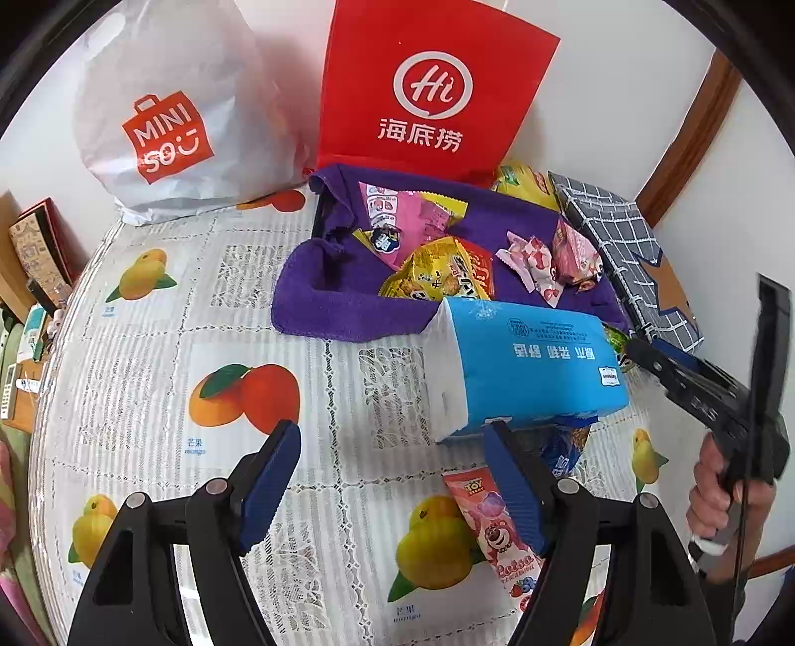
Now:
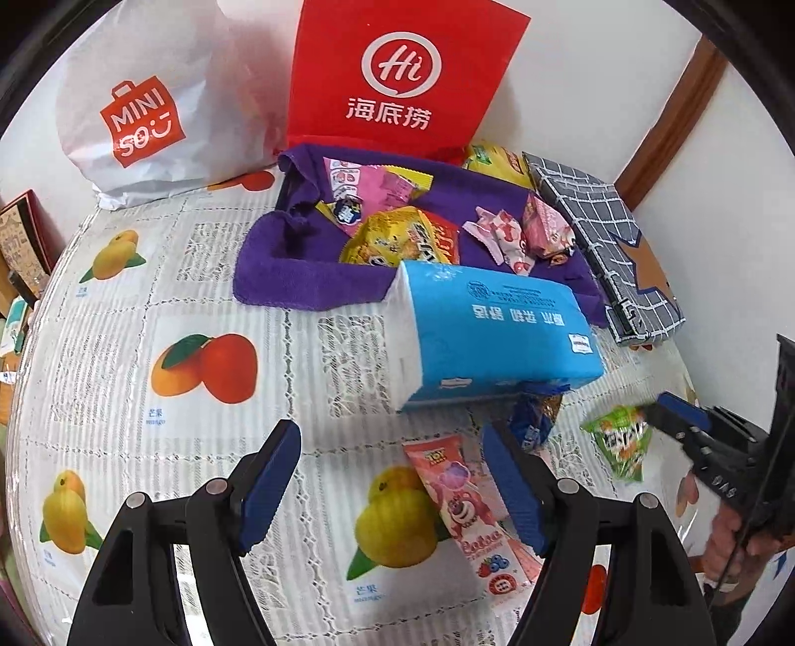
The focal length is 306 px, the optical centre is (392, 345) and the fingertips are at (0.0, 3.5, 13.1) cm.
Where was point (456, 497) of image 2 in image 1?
[493, 525]
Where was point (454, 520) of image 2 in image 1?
[491, 545]
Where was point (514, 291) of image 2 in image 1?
[550, 327]
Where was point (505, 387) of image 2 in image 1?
[540, 421]
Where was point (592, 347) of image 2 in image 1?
[619, 379]
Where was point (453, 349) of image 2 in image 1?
[496, 386]
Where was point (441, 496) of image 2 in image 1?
[479, 524]
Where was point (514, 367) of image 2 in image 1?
[549, 403]
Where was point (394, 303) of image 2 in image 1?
[436, 338]
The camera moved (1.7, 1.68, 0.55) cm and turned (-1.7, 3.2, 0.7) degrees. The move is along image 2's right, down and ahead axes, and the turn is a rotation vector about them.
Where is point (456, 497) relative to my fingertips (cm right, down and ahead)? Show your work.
Match in image 1: (493, 525)
Lens distortion: too large to triangulate
Depth ≈ 15.3 cm
Right of the camera ≈ 3.6 cm
Down from the camera ≈ 8.4 cm
Offset = (right, down, depth) - fingertips = (3.6, 8.4, 15.3) - (0.0, 3.5, 13.1) = (3.6, 4.9, 2.2) cm
Between the fingers? no
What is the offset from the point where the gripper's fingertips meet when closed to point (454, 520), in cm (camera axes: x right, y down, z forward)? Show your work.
Match in image 1: (491, 545)
Lens distortion: too large to triangulate
Depth ≈ 14.6 cm
Right of the camera ≈ 3.4 cm
Down from the camera ≈ 9.6 cm
Offset = (right, down, depth) - fingertips = (3.4, 9.6, 14.6) - (0.0, 3.5, 13.1) = (3.4, 6.1, 1.5) cm
Between the fingers? no
